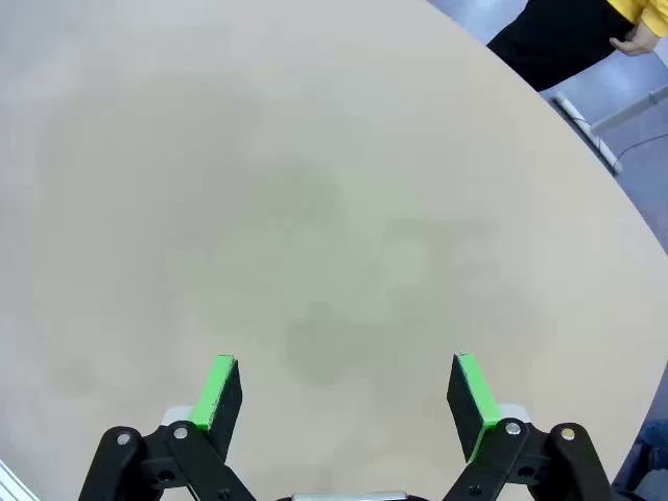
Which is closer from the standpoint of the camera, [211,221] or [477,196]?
[211,221]

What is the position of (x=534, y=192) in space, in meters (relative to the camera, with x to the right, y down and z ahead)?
(0.183, -0.059, 0.309)

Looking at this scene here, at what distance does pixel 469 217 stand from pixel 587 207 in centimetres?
15.0

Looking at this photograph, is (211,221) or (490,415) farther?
(211,221)

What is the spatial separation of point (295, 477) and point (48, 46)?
0.442 meters

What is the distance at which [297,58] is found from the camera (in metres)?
0.285

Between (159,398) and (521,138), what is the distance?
1.232 feet

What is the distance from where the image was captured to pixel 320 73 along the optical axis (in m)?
0.286

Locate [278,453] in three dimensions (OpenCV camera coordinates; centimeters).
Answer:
(-4.1, 14.1, 24.4)

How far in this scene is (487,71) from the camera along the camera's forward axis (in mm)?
320

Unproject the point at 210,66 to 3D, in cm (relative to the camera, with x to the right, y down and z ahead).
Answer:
(-10.2, -15.6, 27.1)

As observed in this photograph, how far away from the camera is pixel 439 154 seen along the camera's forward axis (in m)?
0.295

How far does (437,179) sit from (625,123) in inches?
76.44

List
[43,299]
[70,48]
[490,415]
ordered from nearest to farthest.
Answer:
1. [490,415]
2. [43,299]
3. [70,48]

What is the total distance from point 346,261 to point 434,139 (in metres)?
0.128

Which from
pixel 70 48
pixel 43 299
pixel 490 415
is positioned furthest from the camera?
pixel 70 48

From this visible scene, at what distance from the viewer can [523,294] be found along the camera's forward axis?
0.294m

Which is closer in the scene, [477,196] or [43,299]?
[43,299]

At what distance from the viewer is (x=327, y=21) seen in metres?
0.295

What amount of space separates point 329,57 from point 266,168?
0.115 m

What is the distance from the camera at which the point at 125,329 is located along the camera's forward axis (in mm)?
236

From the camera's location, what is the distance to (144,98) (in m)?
0.258

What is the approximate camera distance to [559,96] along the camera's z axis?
1369 millimetres
